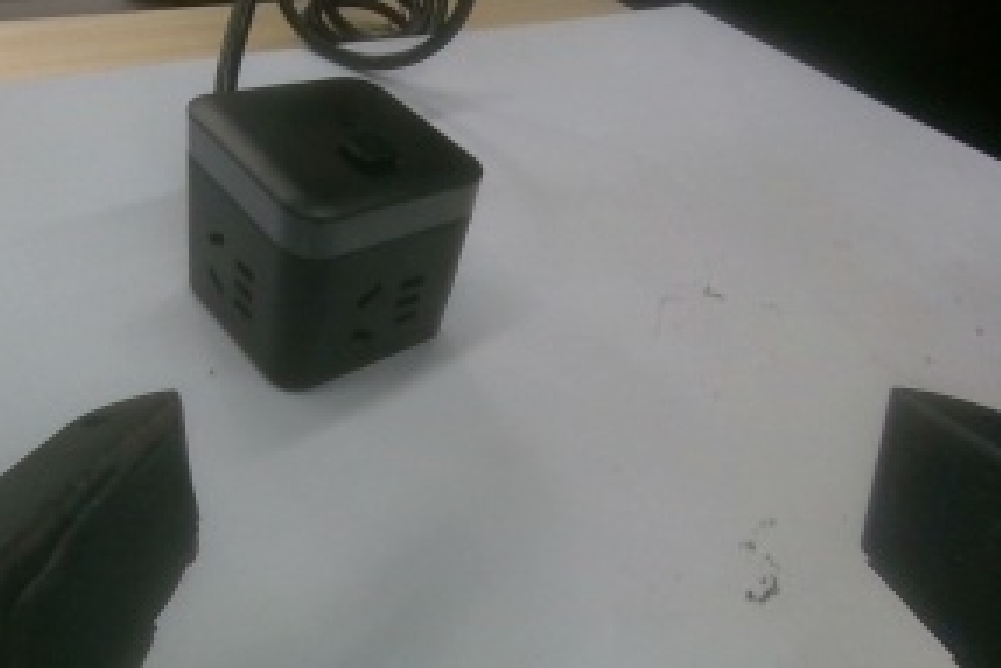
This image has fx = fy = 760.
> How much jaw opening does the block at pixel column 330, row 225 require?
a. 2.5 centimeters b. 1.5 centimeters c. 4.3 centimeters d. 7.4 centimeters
d
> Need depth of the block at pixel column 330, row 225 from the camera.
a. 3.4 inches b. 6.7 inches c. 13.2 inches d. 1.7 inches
b
